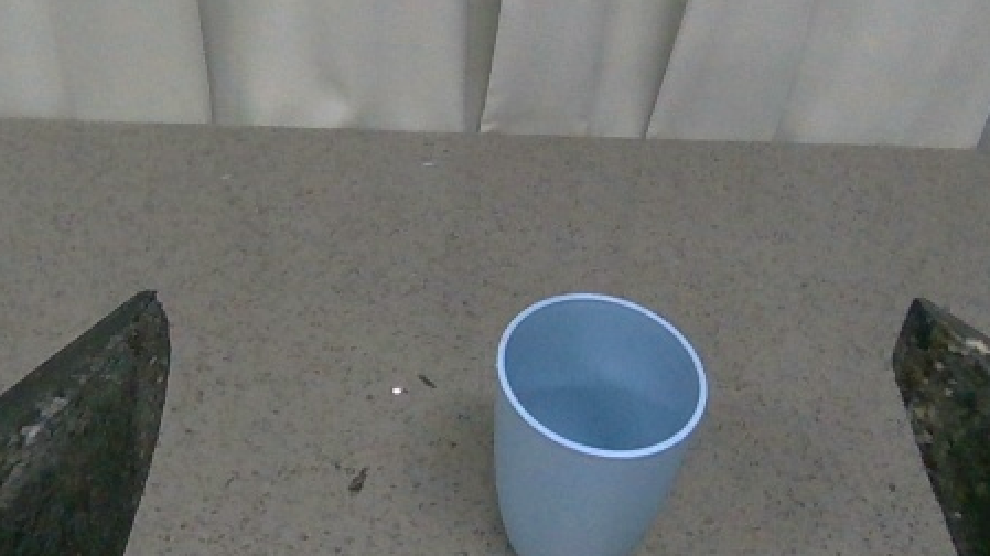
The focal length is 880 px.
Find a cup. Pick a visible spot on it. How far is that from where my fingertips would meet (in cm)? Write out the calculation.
Where the fingertips would meet: at (534, 323), depth ≈ 10.2 cm
Cup: at (600, 398), depth ≈ 38.1 cm
Forward = object depth - fingertip depth = 38.1 - 10.2 = 27.9 cm
Right of the fingertips ≈ 5.7 cm
Down from the fingertips ≈ 8.3 cm
Straight-line distance = √(forward² + right² + down²) = √(27.9² + 5.7² + 8.3²) = 29.7 cm
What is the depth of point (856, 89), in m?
0.658
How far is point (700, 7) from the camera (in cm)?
60.2
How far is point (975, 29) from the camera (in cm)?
62.8
